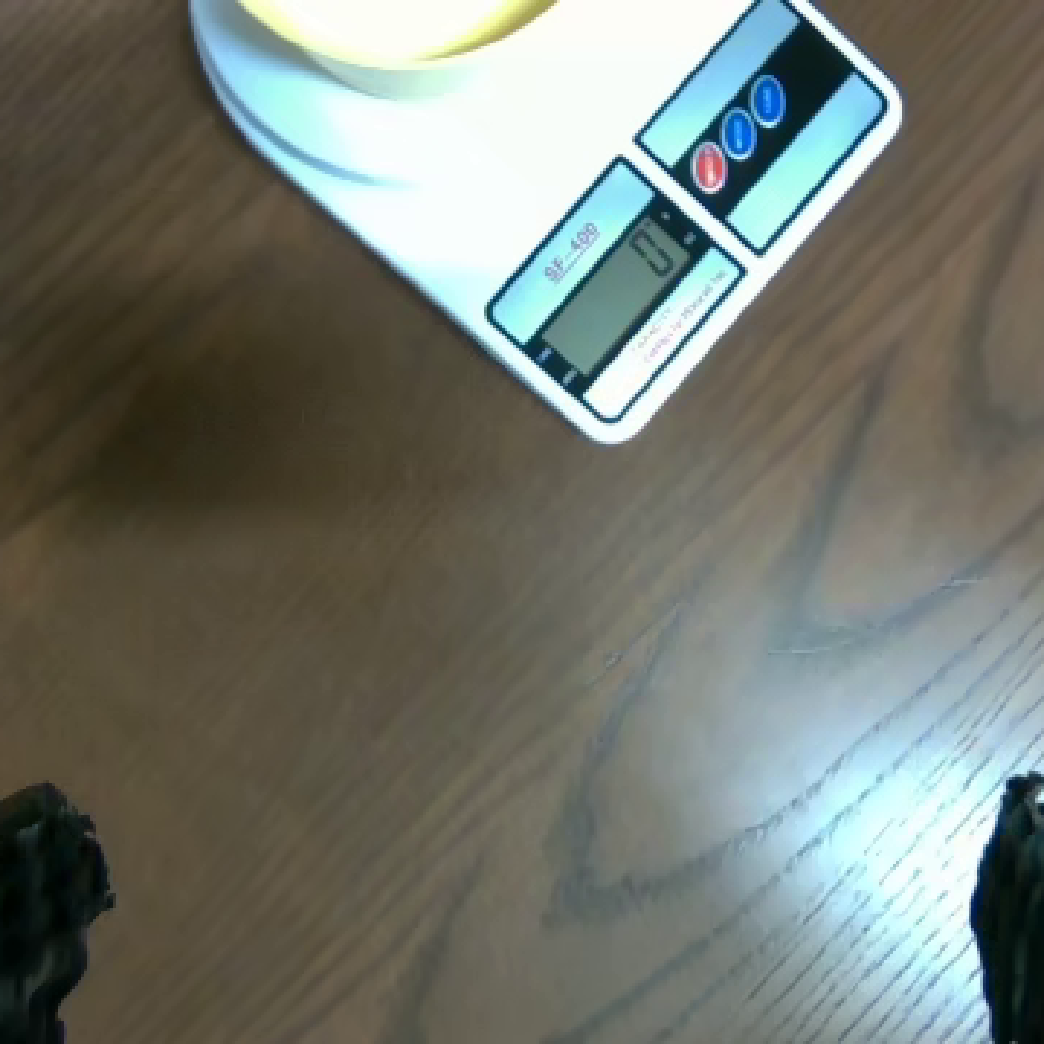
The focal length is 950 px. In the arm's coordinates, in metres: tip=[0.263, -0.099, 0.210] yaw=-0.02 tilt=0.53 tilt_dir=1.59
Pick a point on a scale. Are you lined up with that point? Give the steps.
Scale: pixel (590, 192)
Where the gripper would land: (557, 672)
Gap right in the image ≈ 0.009 m
Gap up in the image ≈ 0.152 m
Image right, in the arm's axes = (cos(yaw), sin(yaw)) = (cos(-0.02), sin(-0.02)) = (1.000, -0.020)
Image up, in the arm's axes = (-sin(yaw), cos(yaw)) = (0.020, 1.000)
Move = gap right × image right + gap up × image up = 0.009 × (1.000, -0.020) + 0.152 × (0.020, 1.000) = (0.012, 0.152) m
Target = tip + move = (0.263, -0.099) + (0.012, 0.152) = (0.275, 0.053) m
Length of the move = √(0.012² + 0.152²) = 0.152 m
Lined up (within 0.02 m)? 0.152 ≥ 0.02, so no
